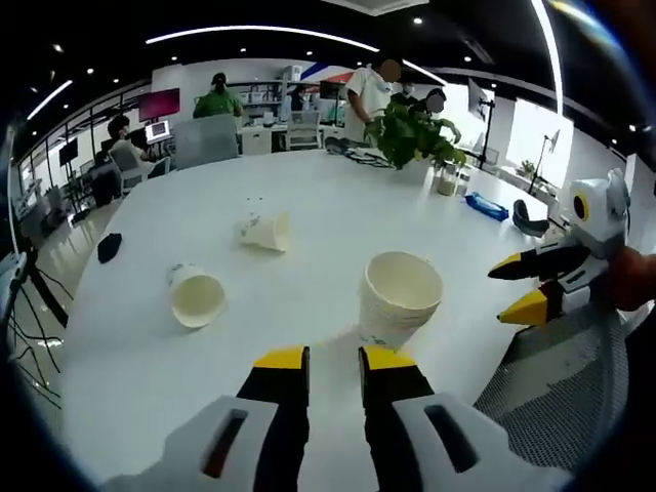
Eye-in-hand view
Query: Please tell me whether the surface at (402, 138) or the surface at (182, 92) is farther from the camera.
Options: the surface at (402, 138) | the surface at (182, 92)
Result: the surface at (182, 92)
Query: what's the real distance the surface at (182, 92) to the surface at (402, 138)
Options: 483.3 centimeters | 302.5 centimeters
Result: 483.3 centimeters
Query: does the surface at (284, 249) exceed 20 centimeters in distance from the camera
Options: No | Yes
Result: Yes
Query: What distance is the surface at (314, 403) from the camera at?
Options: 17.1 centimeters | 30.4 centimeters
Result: 17.1 centimeters
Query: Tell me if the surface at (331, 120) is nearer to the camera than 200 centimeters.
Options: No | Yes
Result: No
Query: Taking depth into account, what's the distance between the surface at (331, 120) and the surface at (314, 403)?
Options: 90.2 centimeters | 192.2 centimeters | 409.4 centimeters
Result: 409.4 centimeters
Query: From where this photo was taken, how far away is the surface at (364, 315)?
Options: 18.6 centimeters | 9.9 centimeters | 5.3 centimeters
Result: 18.6 centimeters
